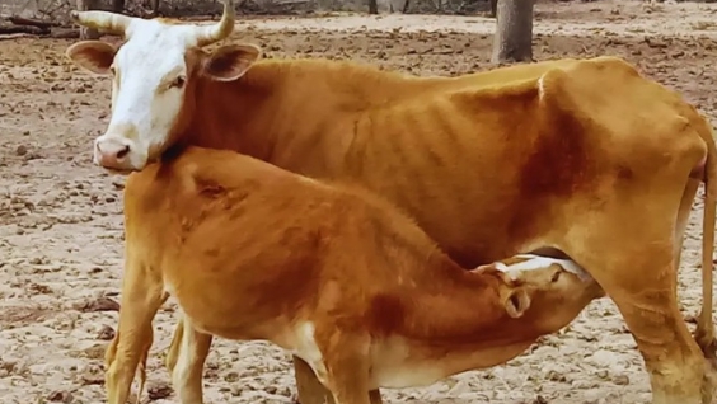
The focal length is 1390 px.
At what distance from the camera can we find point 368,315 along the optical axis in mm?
4365

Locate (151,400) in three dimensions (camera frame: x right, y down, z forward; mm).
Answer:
(-909, 876, 6184)

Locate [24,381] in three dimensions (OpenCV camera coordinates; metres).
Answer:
(-1.51, 0.82, 6.39)

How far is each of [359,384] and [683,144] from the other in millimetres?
1319

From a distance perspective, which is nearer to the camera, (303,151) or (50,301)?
(303,151)

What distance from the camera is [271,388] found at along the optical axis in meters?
6.37

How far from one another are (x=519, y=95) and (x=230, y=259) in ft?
3.59

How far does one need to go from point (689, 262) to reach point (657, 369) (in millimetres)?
4128

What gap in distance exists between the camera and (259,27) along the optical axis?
2939 cm

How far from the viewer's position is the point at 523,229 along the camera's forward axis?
15.2 ft

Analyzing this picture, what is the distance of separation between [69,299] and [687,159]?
4286 mm

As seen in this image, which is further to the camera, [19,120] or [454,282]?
[19,120]

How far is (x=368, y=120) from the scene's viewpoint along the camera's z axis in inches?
187

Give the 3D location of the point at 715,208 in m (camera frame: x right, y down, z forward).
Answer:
(1.28, 0.03, 4.95)

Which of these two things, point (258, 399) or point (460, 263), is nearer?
point (460, 263)

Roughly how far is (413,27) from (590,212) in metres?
24.1

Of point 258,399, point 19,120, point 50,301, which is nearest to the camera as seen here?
point 258,399

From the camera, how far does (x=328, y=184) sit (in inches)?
184

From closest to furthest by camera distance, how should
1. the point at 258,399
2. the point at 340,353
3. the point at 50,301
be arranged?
1. the point at 340,353
2. the point at 258,399
3. the point at 50,301

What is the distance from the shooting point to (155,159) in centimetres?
472

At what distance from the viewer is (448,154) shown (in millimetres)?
4662

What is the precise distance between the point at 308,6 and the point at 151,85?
117ft

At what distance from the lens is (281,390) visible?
6.34 metres
